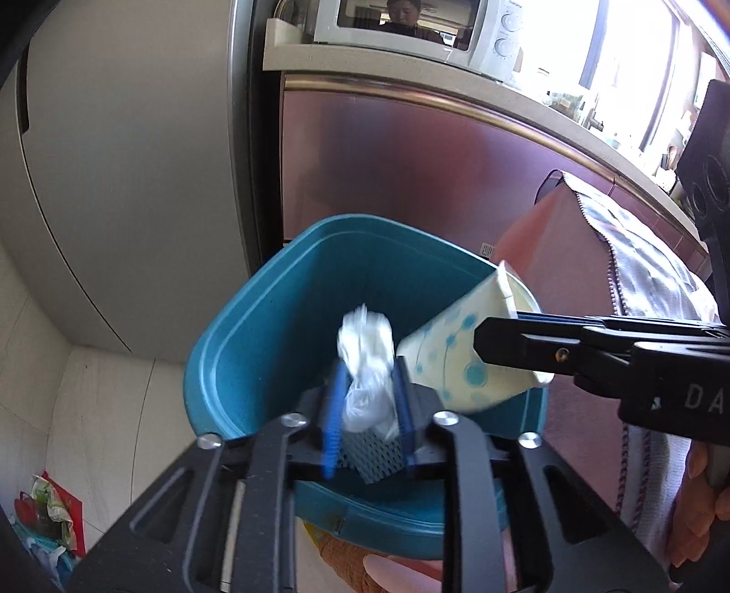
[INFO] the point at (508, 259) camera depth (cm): 40
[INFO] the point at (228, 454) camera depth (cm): 6
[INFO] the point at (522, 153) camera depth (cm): 40
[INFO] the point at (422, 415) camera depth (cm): 8
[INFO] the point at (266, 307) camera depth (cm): 18
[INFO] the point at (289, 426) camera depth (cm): 7
